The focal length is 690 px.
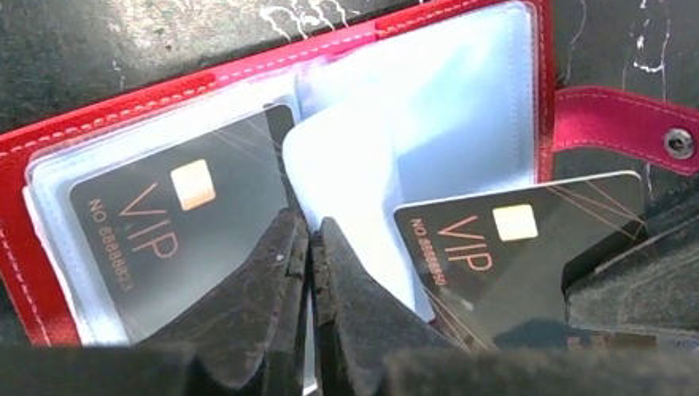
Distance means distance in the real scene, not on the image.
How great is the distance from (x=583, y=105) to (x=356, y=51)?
0.080 metres

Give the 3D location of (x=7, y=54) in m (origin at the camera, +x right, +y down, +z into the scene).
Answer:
(-0.070, -0.029, 0.135)

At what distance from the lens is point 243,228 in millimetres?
176

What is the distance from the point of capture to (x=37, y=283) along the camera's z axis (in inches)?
6.17

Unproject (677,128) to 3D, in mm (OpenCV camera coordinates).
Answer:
(90, -19, 191)

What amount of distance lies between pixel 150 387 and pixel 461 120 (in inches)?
6.68

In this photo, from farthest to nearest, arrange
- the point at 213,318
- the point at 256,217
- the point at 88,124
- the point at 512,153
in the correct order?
the point at 512,153, the point at 256,217, the point at 88,124, the point at 213,318

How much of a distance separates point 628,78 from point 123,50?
170 mm

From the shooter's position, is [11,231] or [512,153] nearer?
[11,231]

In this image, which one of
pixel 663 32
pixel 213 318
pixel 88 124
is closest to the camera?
pixel 213 318

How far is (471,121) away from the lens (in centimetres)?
19.7

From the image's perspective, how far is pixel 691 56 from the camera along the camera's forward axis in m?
0.247

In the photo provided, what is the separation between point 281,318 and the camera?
0.289 ft

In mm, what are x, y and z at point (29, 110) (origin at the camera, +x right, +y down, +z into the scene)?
(-68, -19, 142)

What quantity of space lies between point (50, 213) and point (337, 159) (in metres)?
0.066

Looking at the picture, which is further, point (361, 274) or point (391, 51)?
point (391, 51)

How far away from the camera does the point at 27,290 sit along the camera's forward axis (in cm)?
15.6

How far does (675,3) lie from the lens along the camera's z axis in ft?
0.759

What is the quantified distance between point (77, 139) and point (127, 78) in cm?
1.7

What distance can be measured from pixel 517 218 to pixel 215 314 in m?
0.091

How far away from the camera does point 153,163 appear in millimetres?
157

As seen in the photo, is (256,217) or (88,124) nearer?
(88,124)

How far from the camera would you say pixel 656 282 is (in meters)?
0.157
